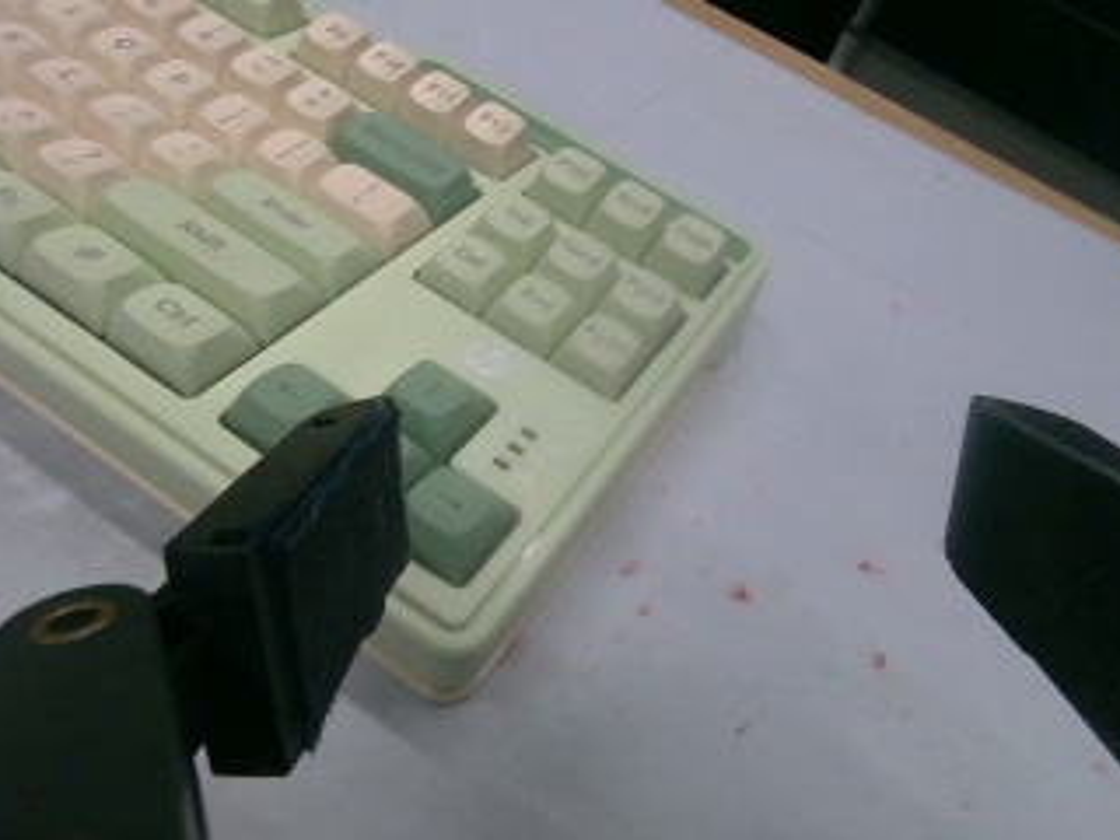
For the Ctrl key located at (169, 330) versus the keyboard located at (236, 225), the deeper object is the keyboard.
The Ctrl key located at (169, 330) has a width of 22mm.
